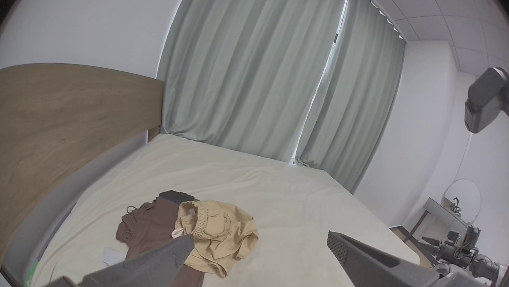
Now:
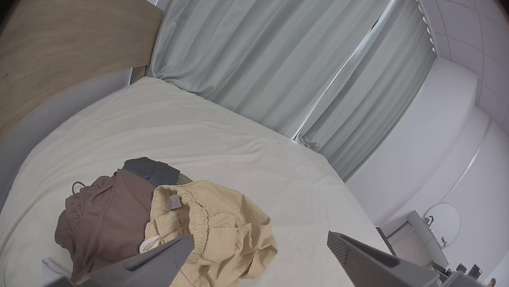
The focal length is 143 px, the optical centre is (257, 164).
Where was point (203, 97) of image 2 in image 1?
[208, 143]
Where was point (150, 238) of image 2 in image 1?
[177, 229]
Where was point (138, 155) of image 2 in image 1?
[167, 189]
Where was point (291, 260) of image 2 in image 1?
[279, 251]
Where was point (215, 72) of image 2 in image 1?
[213, 122]
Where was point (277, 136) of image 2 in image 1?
[274, 162]
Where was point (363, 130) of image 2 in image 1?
[355, 137]
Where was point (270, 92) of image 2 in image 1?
[261, 128]
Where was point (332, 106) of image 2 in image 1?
[318, 124]
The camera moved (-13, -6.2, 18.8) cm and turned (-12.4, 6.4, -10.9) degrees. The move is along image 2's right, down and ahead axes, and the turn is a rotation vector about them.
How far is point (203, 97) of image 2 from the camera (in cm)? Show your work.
Match in image 1: (208, 143)
Lens distortion: too large to triangulate
Depth by eye ~ 101.5 cm
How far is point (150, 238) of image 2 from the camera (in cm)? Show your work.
Match in image 1: (177, 229)
Lens distortion: too large to triangulate
Depth by eye ~ 18.7 cm
